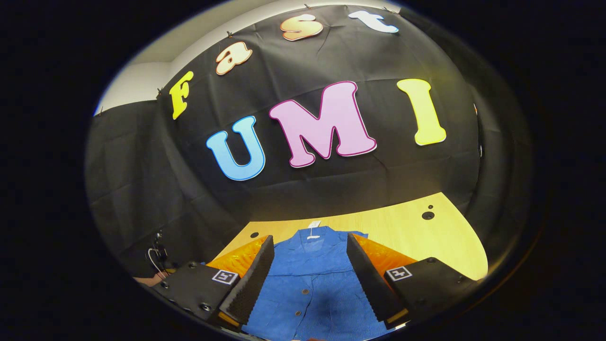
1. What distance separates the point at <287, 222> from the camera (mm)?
The point at <287, 222> sits about 820 mm away.
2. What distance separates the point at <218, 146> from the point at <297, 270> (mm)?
My estimate is 782 mm.
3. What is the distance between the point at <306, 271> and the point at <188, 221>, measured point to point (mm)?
Somewhere around 937 mm.
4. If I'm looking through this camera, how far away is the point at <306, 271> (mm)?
About 404 mm from the camera.
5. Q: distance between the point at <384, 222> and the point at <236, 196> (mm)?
The distance is about 820 mm.
